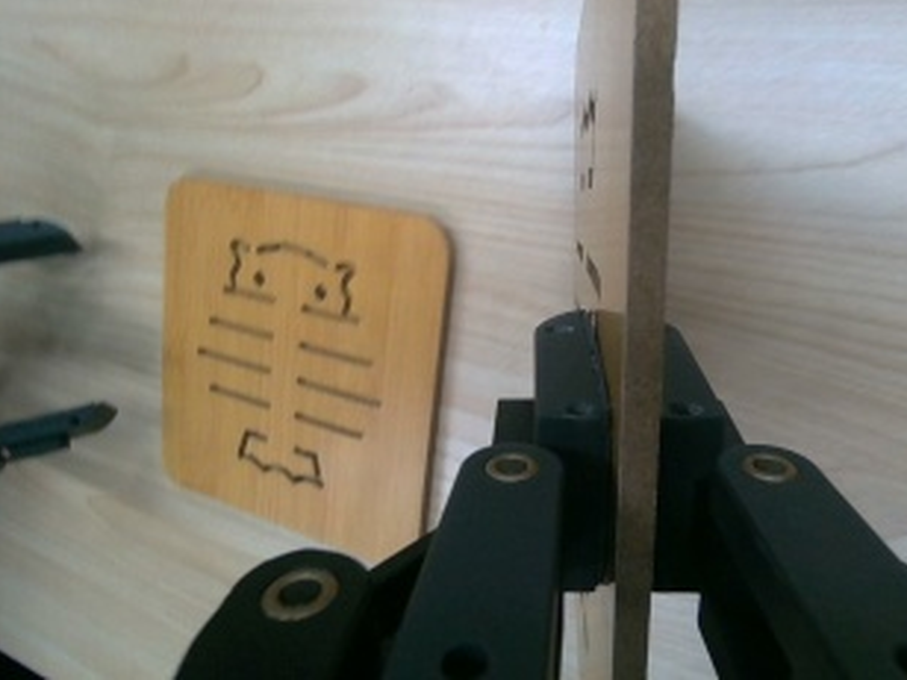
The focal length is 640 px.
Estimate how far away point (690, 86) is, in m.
0.195
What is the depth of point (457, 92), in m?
0.224
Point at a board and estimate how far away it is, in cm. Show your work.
Location: (304, 275)
Opposite edges: (279, 522), (313, 199)
Size in pixels = √((313 - 279)² + (522 - 199)²) = 325 px
Real size ≈ 13.7 cm
Depth = focal length × real size / size in pixels = 640 × 13.7 / 325 = 27.0 cm
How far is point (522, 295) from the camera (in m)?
0.226
